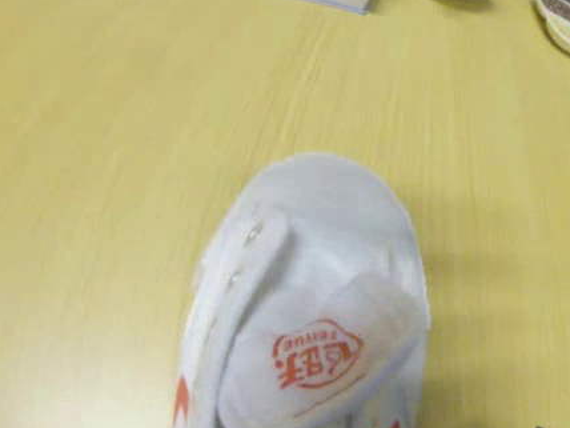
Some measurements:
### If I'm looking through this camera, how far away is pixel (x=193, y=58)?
273mm.

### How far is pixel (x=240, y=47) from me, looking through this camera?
286mm.

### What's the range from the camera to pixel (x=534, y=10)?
450mm.

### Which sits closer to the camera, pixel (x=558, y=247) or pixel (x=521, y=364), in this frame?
Pixel (x=521, y=364).

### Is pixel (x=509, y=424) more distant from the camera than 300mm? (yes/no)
No.

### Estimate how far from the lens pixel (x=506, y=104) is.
313mm.

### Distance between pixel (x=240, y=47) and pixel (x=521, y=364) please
288mm.

